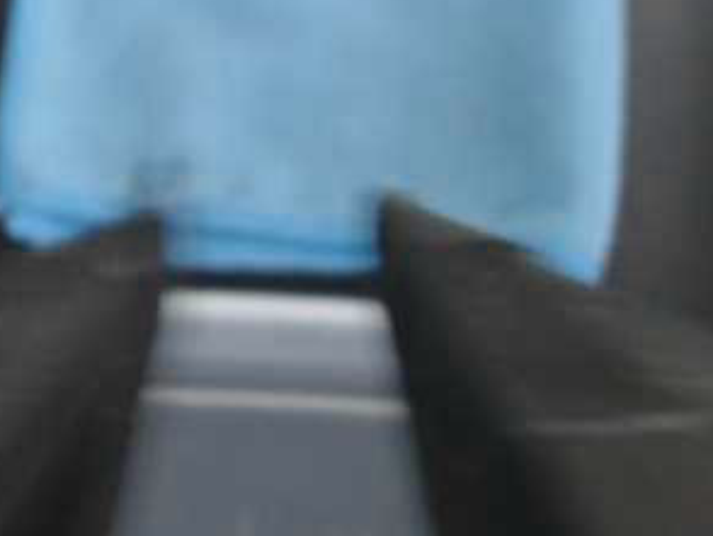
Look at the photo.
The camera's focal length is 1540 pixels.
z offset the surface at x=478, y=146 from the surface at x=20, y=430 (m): 0.265
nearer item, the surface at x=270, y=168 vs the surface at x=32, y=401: surface at x=32, y=401
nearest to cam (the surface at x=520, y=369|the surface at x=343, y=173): surface at x=520, y=369
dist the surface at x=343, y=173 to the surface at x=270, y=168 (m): 0.017
